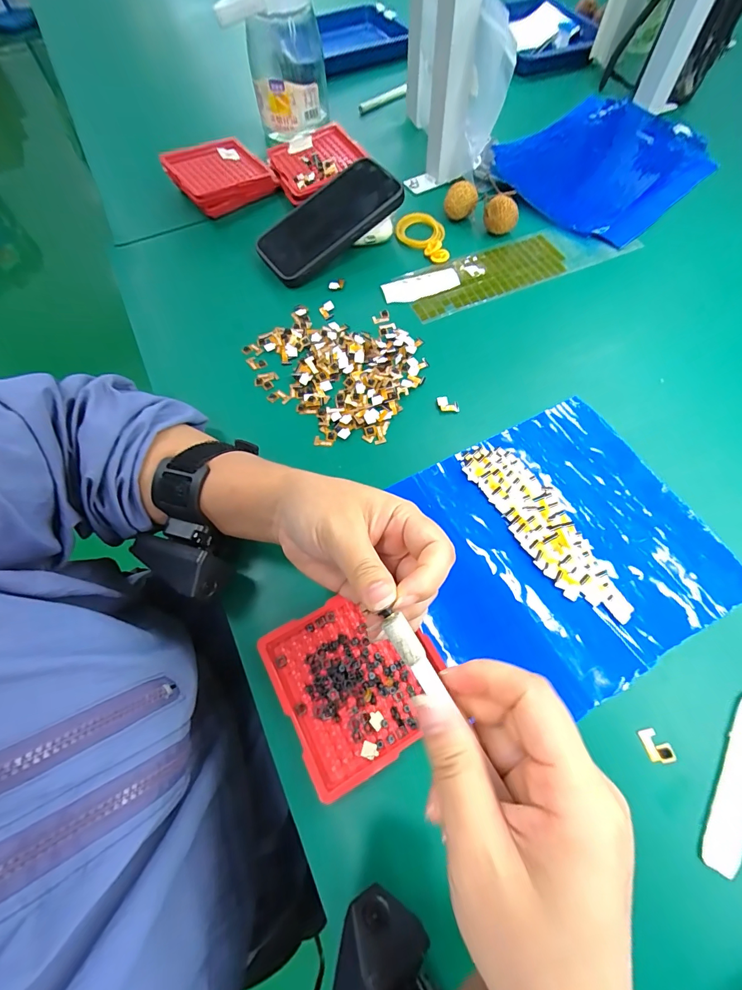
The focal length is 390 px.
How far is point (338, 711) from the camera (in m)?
0.244
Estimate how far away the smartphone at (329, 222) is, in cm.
41.7
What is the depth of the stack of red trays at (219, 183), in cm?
45.9
